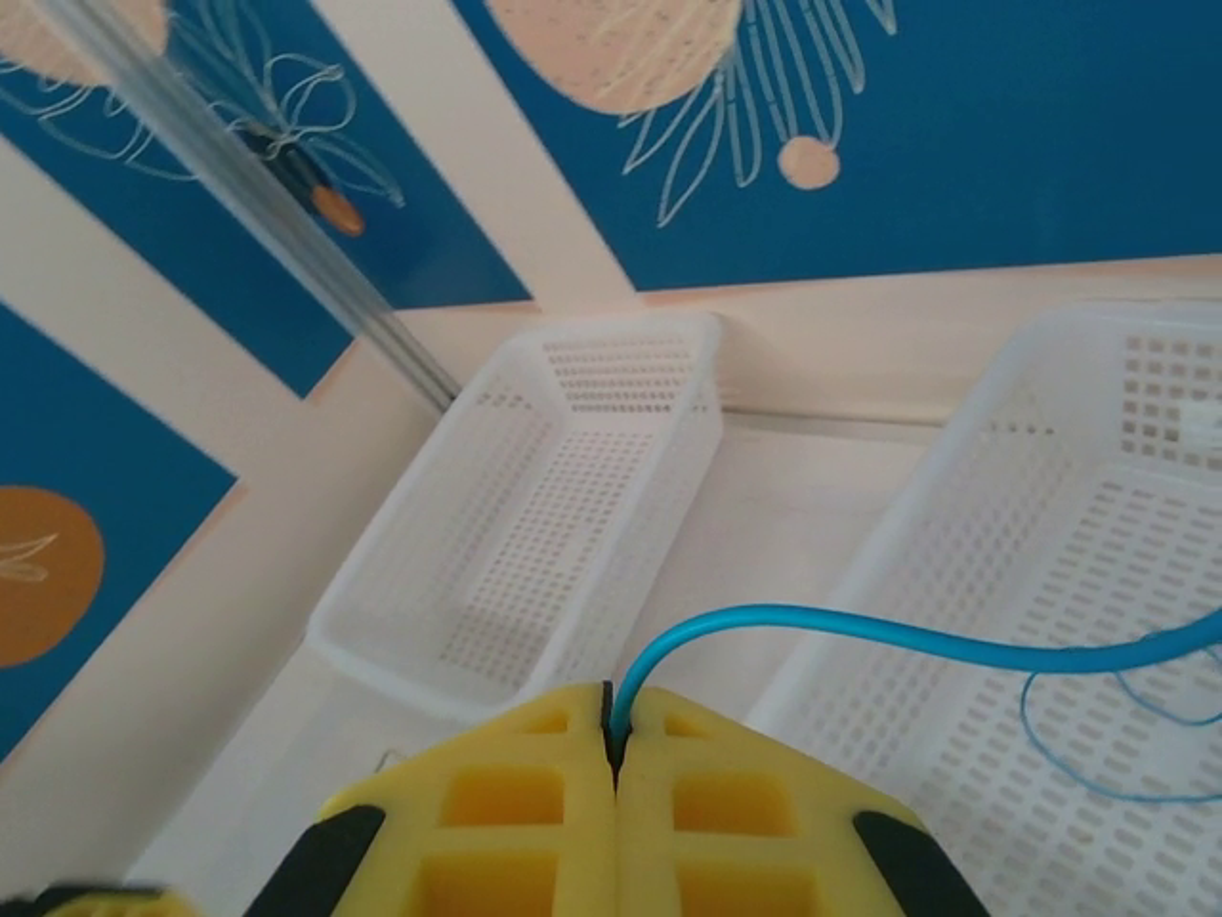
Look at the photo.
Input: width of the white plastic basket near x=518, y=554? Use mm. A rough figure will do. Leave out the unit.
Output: 347
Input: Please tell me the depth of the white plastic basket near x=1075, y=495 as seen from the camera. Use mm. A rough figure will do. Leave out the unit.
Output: 441
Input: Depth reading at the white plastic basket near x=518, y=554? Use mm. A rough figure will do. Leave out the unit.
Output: 672
